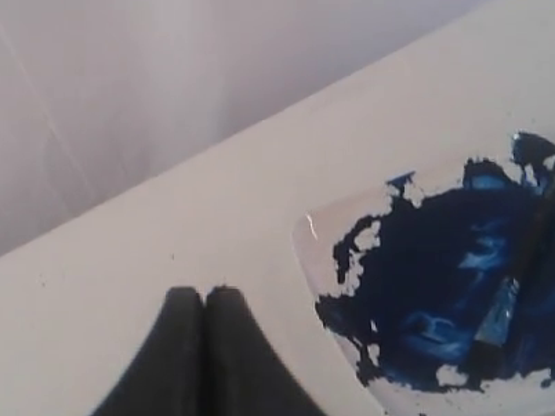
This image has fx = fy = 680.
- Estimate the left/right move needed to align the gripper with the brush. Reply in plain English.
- The lateral offset of the brush from the gripper fingertips is 18.8 cm right.
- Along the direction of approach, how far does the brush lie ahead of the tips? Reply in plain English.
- Ignoring sideways offset, the brush is ahead of the fingertips along the gripper's pointing direction by 27.5 cm.
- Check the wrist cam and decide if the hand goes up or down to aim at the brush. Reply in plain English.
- In the wrist camera image, pointing straight at the brush requires the gripper to move down.
